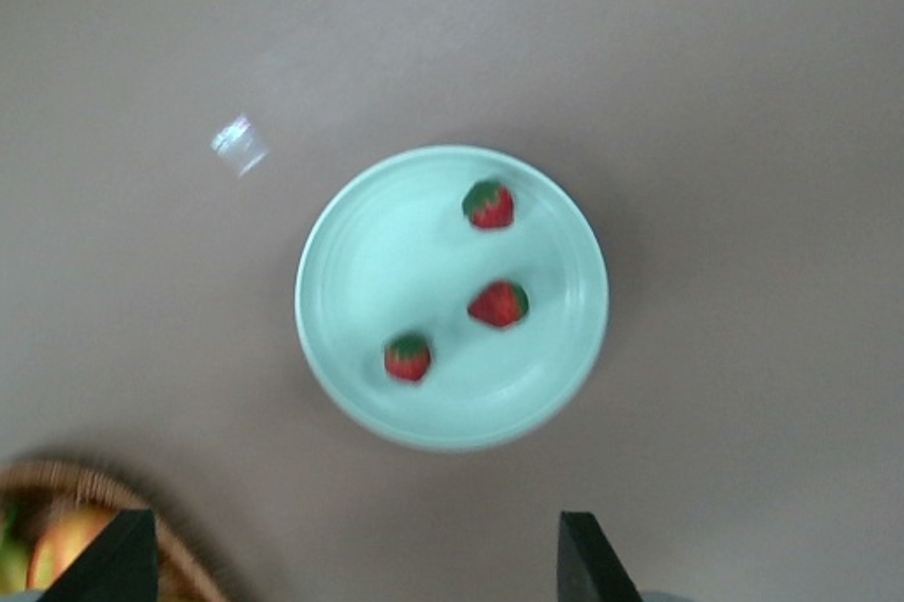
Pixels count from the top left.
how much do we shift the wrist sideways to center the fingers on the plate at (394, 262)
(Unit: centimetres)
0.4 cm right
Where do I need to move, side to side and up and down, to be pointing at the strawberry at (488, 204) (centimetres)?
6.2 cm right, then 7.9 cm up
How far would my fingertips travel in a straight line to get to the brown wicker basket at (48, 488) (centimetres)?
39.9 cm
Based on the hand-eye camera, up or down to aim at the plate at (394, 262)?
Up
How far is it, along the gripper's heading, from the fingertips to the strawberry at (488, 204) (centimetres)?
25.2 cm
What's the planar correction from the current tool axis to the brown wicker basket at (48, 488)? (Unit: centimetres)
23.8 cm left, then 11.8 cm down
